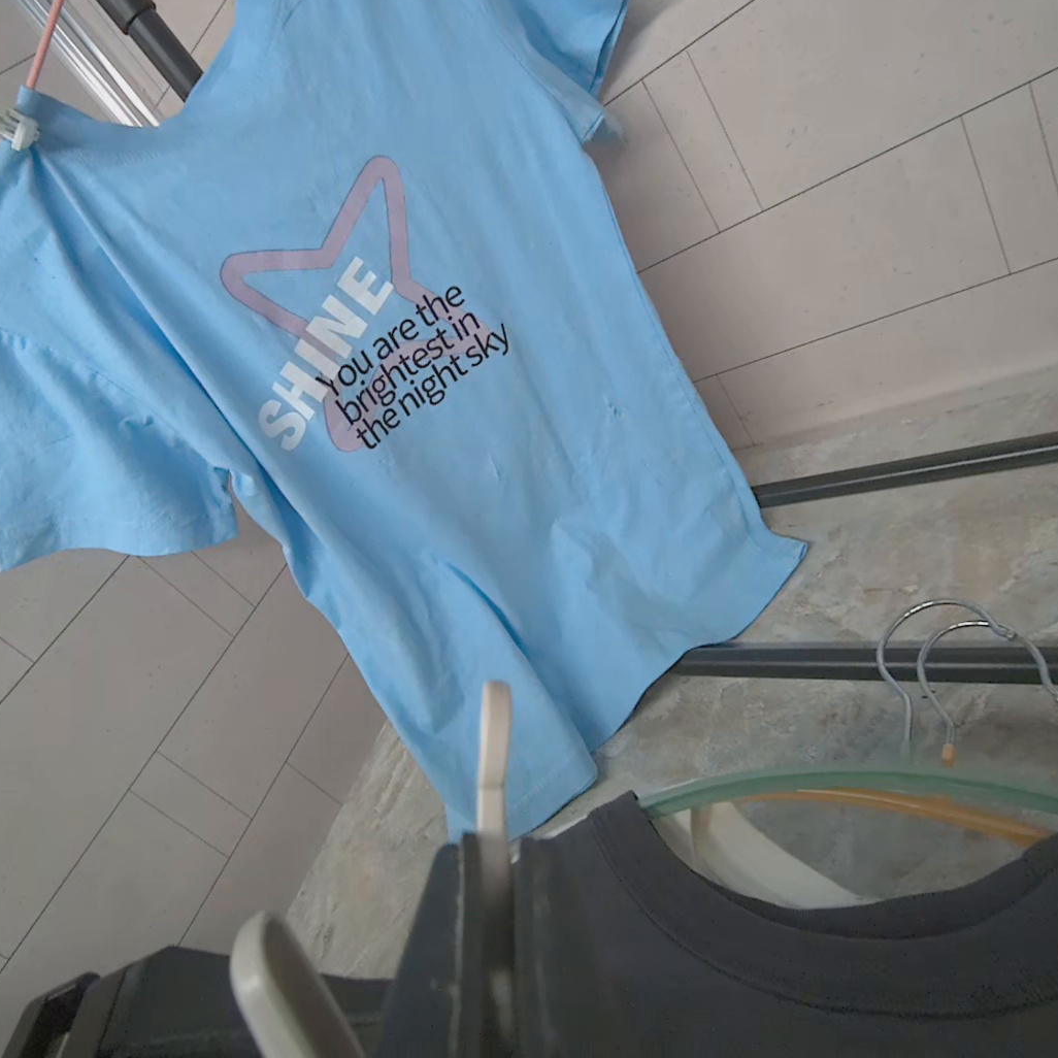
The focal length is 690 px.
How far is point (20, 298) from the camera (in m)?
0.41
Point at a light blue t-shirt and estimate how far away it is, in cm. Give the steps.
Position in the image: (312, 295)
Opposite edges: (163, 125), (688, 647)
Size in the image = √((688 − 163)² + (647 − 125)²) = 740 px
Real size ≈ 50.8 cm
Depth = focal length × real size ÷ size in the image = 690 × 50.8 ÷ 740 = 47.4 cm
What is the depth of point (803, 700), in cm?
47.1
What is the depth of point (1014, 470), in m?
0.48
